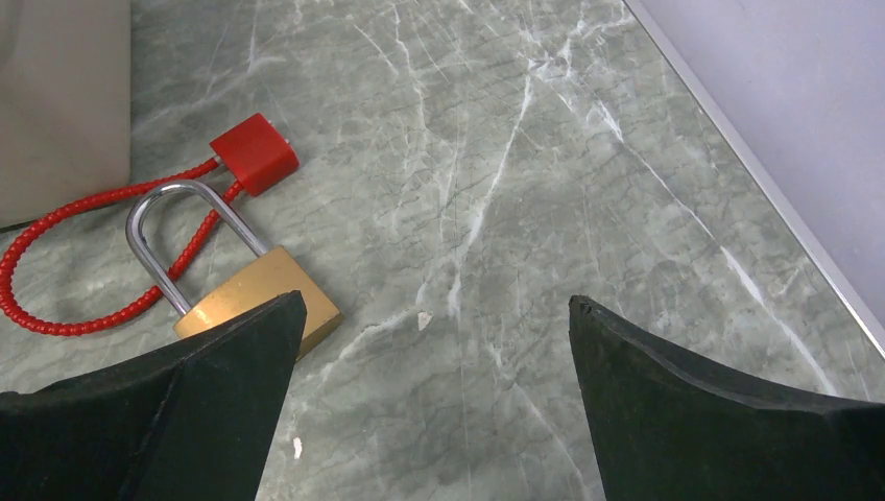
Give the horizontal offset in the image from the fingertips to the brass padlock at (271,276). (Unit: centimeters) Roughly is fine.
7 centimetres left
The brass padlock — how far ahead of the fingertips along the approach axis? (Unit: centimeters) Roughly is fine.
4 centimetres
